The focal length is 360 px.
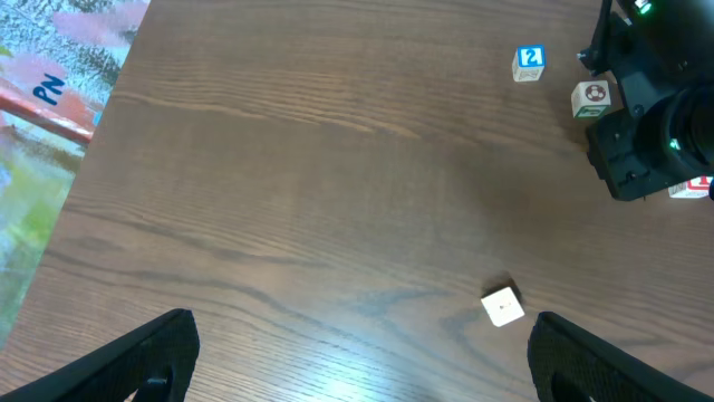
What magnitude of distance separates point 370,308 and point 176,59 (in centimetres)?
49.7

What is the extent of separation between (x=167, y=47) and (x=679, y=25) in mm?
656

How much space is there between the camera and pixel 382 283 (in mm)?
427

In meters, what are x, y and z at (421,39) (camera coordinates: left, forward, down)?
(-0.085, 0.504, -0.226)

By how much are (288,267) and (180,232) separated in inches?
6.62

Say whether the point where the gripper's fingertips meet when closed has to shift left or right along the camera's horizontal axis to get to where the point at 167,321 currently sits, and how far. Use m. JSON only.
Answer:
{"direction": "left", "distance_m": 0.044}

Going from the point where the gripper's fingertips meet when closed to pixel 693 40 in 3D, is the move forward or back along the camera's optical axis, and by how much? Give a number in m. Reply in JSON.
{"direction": "forward", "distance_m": 0.068}

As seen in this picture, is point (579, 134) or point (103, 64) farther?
point (103, 64)

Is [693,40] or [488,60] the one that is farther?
[488,60]

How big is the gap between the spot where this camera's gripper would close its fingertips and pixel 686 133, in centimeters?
23.1

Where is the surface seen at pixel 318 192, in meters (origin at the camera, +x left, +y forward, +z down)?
(0.054, 0.472, -0.012)

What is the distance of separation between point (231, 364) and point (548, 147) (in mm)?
462

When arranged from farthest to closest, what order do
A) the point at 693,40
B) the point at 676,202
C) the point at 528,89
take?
the point at 528,89 > the point at 676,202 > the point at 693,40

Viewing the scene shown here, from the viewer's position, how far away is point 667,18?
168 mm

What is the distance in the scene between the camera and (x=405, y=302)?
41.6 cm

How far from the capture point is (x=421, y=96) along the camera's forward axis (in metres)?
0.481

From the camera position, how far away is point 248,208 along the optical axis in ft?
1.595

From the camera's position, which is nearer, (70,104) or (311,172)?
(311,172)

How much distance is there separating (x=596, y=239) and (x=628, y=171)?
153mm

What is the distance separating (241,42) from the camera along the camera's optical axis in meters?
0.566

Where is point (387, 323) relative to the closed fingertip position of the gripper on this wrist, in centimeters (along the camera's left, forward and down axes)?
(-3.3, 31.9, 10.5)

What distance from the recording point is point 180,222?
1.644ft

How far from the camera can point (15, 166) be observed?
710mm

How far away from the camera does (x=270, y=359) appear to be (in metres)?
0.430

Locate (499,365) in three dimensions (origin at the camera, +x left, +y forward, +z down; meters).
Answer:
(-0.147, 0.381, 0.173)

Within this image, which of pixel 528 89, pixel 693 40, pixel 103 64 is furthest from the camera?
pixel 103 64

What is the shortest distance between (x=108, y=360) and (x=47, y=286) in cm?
61.4
